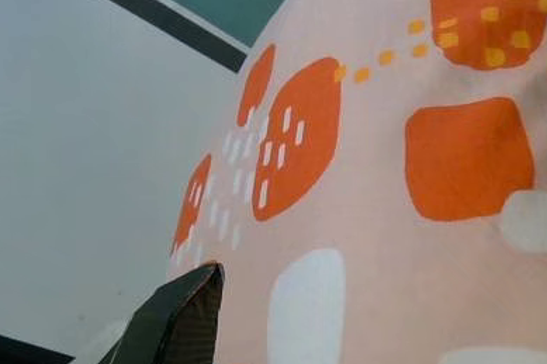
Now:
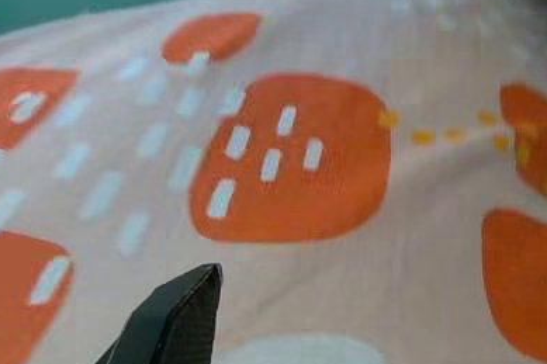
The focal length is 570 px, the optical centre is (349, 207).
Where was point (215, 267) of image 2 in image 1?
on the gripper
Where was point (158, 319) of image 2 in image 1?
on the gripper
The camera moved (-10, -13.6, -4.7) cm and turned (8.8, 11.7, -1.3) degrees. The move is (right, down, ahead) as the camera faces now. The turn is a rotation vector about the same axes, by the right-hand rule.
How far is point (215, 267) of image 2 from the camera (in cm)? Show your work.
Same point in image 1: it moves with the camera, so can't triangulate
Depth by eye: about 11.0 cm
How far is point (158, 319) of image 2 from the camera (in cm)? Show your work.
Same point in image 1: it moves with the camera, so can't triangulate
Depth by eye: about 8.6 cm
